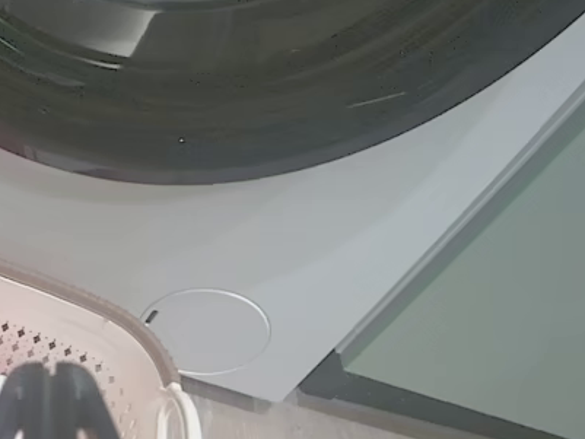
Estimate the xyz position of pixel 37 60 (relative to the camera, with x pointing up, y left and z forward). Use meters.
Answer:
(0.098, 0.150, 0.430)

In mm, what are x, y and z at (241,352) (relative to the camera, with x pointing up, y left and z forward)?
(-119, 44, 665)

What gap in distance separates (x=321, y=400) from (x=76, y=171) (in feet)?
1.457

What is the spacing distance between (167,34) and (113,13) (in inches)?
1.38

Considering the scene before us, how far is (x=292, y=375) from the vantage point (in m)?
0.696

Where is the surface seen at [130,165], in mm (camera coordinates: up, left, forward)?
(37, 103, 471)

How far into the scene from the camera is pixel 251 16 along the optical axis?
0.452 metres

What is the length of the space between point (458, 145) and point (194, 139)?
0.604 feet

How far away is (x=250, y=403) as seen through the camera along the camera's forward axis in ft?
2.456

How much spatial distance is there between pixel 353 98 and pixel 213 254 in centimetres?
18.0

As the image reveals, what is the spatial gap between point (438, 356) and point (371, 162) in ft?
0.804

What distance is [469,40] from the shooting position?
45.3 cm

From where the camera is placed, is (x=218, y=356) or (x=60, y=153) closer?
(x=60, y=153)

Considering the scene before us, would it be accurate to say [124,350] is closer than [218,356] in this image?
Yes

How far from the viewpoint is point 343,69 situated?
0.458 metres

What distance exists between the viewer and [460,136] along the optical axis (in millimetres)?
542

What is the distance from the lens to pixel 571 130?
57.7cm

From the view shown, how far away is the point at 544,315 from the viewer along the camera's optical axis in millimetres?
690

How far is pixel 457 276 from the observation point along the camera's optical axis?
647mm

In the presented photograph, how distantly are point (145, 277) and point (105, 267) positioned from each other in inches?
1.36
